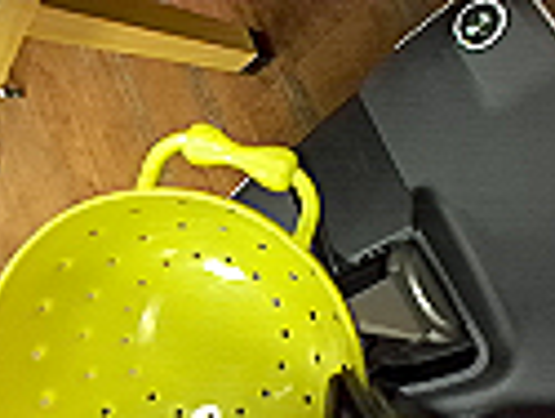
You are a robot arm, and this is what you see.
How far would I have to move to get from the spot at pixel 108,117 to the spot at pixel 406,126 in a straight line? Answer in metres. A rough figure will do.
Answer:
1.4
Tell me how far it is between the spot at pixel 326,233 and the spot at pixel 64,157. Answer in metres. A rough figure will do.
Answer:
1.7
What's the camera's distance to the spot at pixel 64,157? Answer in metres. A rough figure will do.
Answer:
1.9
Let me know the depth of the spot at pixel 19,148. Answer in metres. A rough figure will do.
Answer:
2.2
